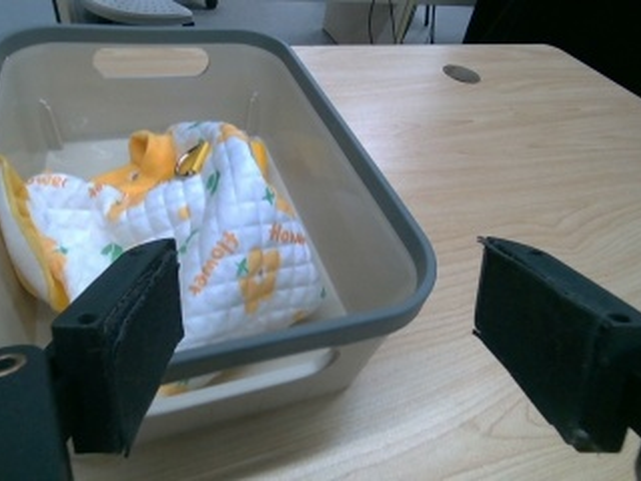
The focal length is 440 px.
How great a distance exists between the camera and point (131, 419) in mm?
70

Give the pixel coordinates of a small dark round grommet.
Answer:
(463, 75)

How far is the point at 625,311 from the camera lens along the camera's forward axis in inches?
2.84

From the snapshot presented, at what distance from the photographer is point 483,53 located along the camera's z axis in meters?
0.637

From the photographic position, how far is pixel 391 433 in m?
0.230

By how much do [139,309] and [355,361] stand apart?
0.145 metres

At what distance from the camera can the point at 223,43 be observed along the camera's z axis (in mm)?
327

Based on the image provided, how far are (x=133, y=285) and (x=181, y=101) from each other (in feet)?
1.002

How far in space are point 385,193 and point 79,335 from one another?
180mm

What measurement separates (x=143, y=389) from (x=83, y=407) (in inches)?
0.47

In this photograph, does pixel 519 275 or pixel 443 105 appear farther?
pixel 443 105

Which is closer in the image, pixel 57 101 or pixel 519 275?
pixel 519 275

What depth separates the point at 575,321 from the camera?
7.5 centimetres

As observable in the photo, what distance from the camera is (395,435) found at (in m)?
0.230

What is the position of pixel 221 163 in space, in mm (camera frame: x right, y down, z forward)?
(-50, -39, 215)

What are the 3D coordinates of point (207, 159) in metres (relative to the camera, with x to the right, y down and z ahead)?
(-0.061, -0.043, 0.228)

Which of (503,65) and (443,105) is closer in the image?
(443,105)

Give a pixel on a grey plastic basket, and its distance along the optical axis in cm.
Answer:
(381,211), 22.8 cm

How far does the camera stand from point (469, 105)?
514 millimetres
